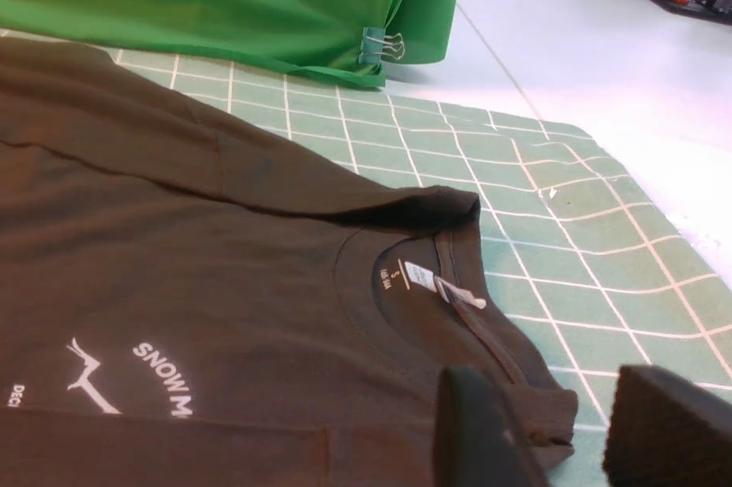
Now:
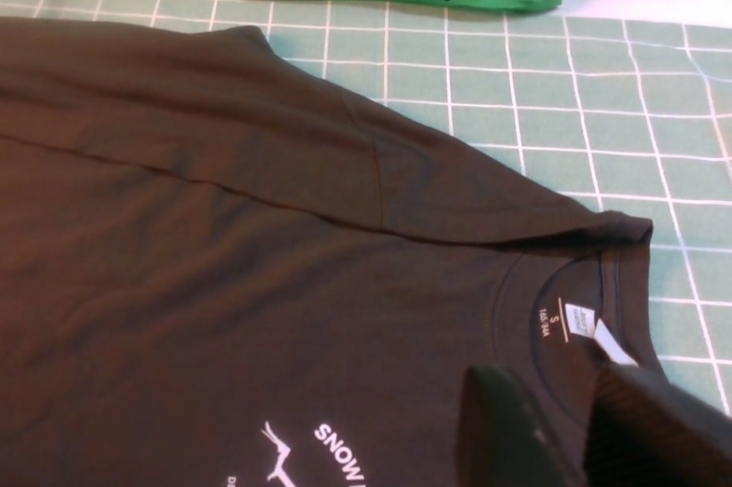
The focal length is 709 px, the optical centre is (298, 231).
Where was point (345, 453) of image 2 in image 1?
[168, 369]
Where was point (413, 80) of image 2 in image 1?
[255, 113]
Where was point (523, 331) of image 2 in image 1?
[365, 282]
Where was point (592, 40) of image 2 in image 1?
[413, 110]
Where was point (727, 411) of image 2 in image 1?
[570, 357]
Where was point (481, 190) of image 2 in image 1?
[321, 180]
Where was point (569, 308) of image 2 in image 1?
[409, 265]
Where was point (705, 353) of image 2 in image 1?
[543, 315]
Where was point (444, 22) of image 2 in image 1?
[283, 83]
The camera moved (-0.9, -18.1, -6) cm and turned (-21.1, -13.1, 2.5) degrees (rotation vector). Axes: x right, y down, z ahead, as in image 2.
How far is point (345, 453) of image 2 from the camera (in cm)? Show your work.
Same point in image 1: (168, 369)
Lens distortion: small
With the camera's turn undone = (168, 369) rotated by (21.1, 13.1, -2.5) degrees = (334, 106)
Disparity in y = 106 - 453 = -347 px
Pixels from centre = 106 - 231 = -125 px
Depth = (focal length * move down - pixels from centre * move ahead) / disparity = (709 * (-18.1) - (-125) * (-6)) / (-347) = (-12832.9 - 750) / (-347) = -13582.9 / (-347) = 39.1 cm
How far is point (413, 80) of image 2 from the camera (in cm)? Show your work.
Same point in image 1: (255, 113)
Lens distortion: small
With the camera's turn undone = (255, 113) rotated by (21.1, 13.1, -2.5) degrees = (414, -194)
Disparity in y = -194 - 80 = -274 px
Pixels from centre = -194 - 231 = -425 px
Depth = (focal length * move down - pixels from centre * move ahead) / disparity = (709 * (-18.1) - (-425) * (-6)) / (-274) = (-12832.9 - 2550) / (-274) = -15382.9 / (-274) = 56.1 cm
